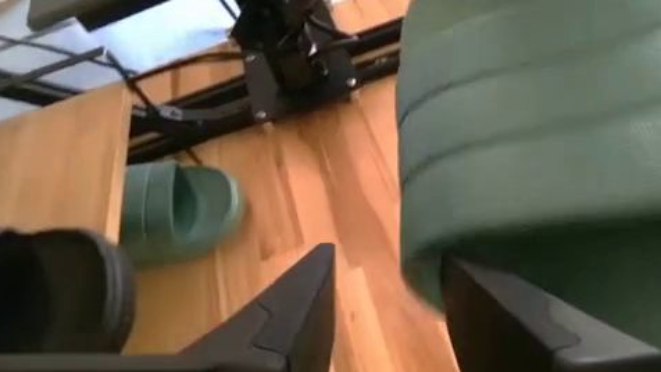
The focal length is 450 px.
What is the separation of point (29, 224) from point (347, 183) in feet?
0.868

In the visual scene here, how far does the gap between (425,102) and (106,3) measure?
72.8 centimetres

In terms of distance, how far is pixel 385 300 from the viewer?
0.375m

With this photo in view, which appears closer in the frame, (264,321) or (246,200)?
(264,321)

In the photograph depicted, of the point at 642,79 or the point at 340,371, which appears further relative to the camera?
the point at 340,371

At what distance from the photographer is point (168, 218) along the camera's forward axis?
1.377 feet

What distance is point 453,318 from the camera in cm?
9.4

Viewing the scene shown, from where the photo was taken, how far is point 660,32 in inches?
4.21

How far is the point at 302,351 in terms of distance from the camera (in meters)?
0.066

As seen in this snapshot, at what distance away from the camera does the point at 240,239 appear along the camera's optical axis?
447mm

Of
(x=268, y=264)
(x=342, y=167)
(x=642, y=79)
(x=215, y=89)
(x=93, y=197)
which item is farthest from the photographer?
(x=215, y=89)

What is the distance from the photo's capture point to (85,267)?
0.245 m

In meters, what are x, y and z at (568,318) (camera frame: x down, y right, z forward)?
(0.020, 0.036, 0.066)

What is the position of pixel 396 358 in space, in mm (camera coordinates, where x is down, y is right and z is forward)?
(133, 51, 346)

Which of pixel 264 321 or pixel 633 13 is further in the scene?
pixel 633 13

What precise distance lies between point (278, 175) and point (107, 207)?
0.199 meters

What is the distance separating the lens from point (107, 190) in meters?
0.319

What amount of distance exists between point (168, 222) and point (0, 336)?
0.194 meters

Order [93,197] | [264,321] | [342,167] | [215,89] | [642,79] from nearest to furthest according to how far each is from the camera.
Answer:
[264,321], [642,79], [93,197], [342,167], [215,89]

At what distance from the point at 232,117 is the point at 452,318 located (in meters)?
0.464

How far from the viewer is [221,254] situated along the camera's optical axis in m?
0.443

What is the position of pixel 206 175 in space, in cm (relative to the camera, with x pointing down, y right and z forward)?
(-1.1, -12.6, 46.6)

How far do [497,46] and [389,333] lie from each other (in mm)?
282
